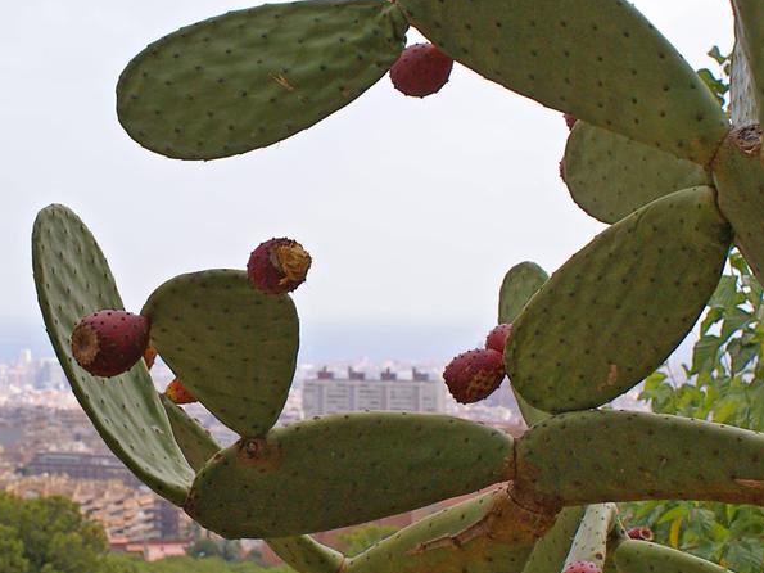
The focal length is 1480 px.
[request] Can I get the width of the green cactus pad located at <344, 472>?
[reply] about 0.10 m
[request] If I'm looking through this camera, how far away is the green cactus pad located at <344, 472>?
[reply] about 1.36 m
[request] What's the distance between the green cactus pad located at <344, 472> and the red prickly pear fruit located at <109, 342>?
[reply] about 0.25 m
